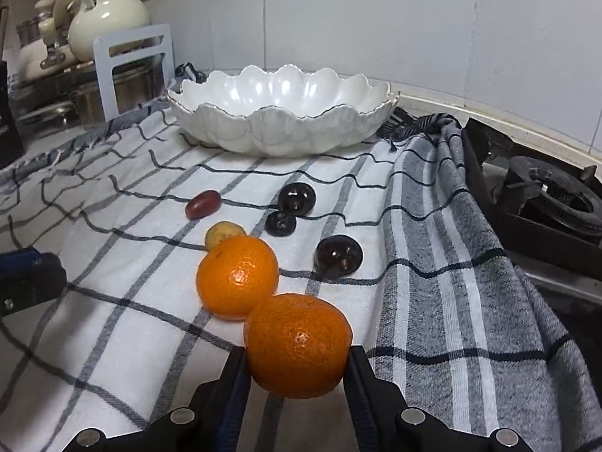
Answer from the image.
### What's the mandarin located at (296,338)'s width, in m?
0.036 meters.

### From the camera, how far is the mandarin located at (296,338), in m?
0.101 meters.

